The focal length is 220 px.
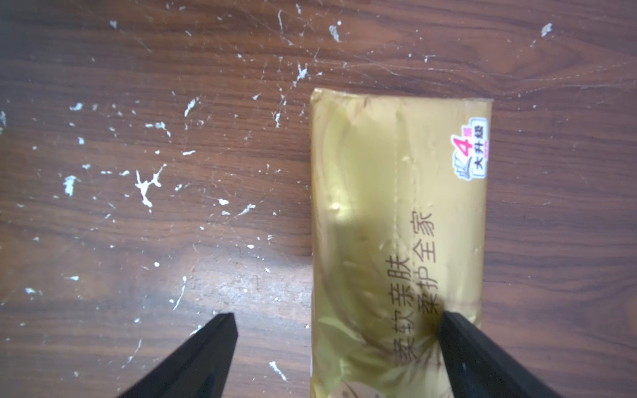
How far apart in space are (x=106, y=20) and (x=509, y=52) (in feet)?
1.059

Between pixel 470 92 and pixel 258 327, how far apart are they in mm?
242

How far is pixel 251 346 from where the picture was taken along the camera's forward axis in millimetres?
175

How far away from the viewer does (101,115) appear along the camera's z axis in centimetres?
17.7

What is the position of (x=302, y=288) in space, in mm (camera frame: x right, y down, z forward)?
(-20, 66, 176)

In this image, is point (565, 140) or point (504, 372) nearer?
point (504, 372)

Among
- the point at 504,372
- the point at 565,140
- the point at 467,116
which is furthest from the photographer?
the point at 565,140

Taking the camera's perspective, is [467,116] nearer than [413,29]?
Yes

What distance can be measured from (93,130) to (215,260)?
138 mm

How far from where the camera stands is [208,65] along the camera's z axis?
178 mm

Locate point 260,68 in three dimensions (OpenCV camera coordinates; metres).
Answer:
(-0.054, -0.098, 0.178)

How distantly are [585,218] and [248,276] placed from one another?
27.1 centimetres

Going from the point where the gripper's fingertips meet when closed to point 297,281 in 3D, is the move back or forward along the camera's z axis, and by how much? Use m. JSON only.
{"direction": "forward", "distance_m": 0.082}

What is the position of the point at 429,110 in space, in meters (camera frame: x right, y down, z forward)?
(0.037, -0.031, 0.082)

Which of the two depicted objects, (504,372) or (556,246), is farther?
(556,246)

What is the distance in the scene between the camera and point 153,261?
17.7 centimetres

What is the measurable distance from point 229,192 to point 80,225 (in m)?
0.121

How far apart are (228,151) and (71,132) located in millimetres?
125

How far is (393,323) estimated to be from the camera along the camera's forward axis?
82 millimetres

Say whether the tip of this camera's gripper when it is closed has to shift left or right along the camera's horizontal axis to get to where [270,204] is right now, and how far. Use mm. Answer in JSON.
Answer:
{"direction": "left", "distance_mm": 51}

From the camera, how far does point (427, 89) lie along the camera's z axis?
0.581ft

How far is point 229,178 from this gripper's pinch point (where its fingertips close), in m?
0.135

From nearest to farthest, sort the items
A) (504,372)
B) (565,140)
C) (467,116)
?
(504,372) < (467,116) < (565,140)

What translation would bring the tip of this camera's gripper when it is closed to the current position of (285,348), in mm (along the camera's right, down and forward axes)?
(-39, 58, 81)

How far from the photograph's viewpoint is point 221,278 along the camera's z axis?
176 mm

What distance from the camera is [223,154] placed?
0.582ft

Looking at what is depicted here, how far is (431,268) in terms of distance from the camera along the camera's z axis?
82 millimetres
